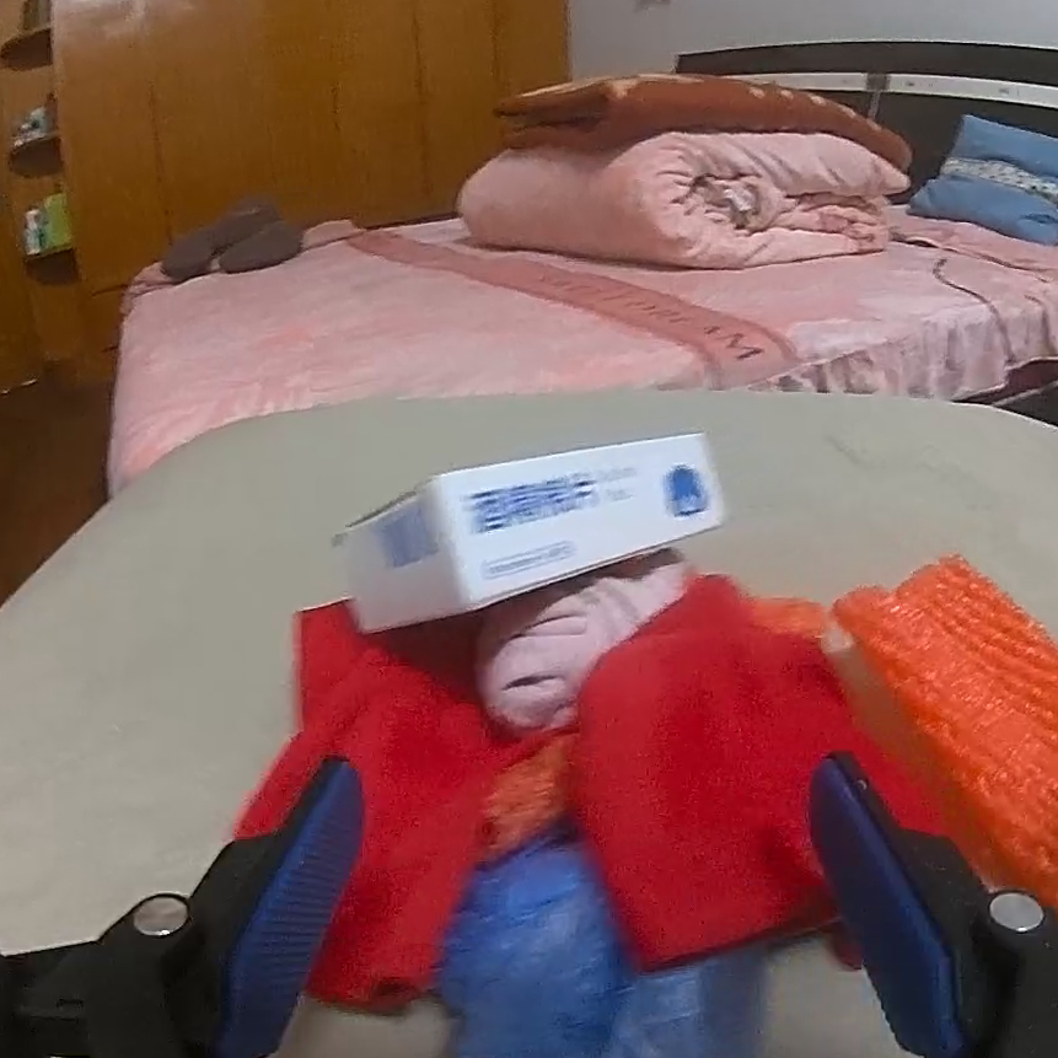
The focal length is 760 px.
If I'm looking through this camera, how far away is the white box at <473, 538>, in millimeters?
approx. 169mm

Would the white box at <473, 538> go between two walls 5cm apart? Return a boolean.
true

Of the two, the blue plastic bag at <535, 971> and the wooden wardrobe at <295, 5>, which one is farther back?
the wooden wardrobe

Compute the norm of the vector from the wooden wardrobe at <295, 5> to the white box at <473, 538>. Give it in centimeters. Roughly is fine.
approx. 328cm

